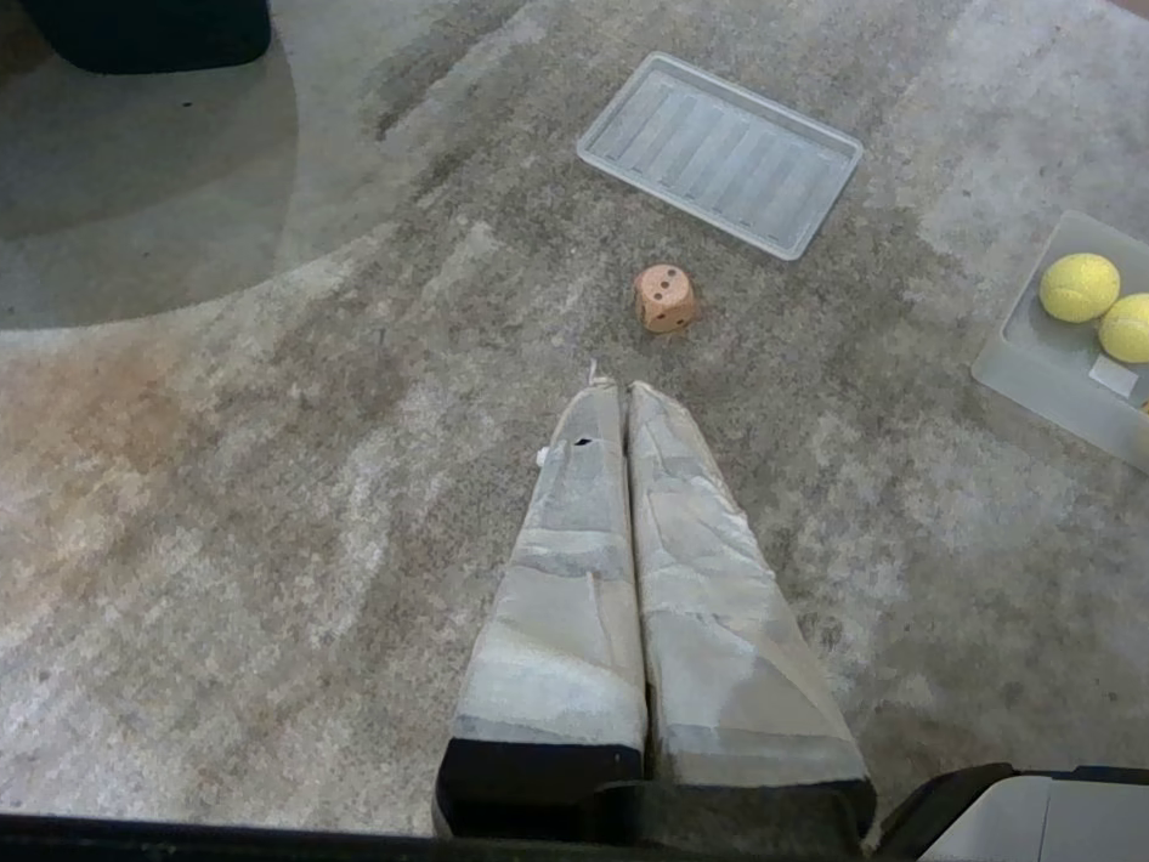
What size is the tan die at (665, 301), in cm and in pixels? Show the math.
Actual span ≈ 6.5 cm
Edges: (658, 265), (671, 332)
Span in the image = √((671 - 658)² + (332 - 265)²) = 68 px
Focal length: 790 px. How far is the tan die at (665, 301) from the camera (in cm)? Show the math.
Depth = focal length × actual span / span in the image = 790 × 6.5 / 68 = 75.5 cm
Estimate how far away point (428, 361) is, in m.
0.775
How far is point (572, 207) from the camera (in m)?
0.845
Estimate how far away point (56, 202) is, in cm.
85.1
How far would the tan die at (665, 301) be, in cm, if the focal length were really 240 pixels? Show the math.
Depth = focal length × actual span / span in the image = 240 × 6.5 / 68 = 22.9 cm
